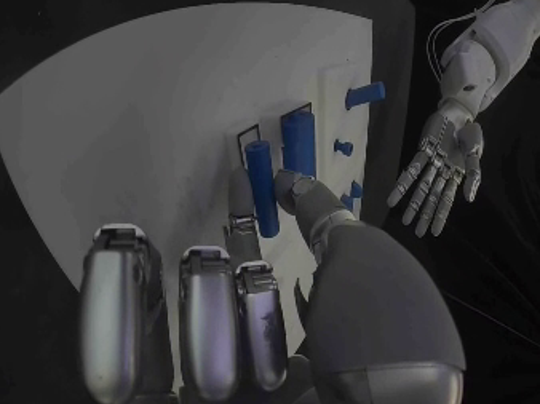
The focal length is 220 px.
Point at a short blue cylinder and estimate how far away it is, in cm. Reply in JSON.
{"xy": [297, 130], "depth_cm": 15.3}
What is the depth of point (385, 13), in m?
0.30
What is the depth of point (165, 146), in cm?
10.9
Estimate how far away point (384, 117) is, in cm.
40.6
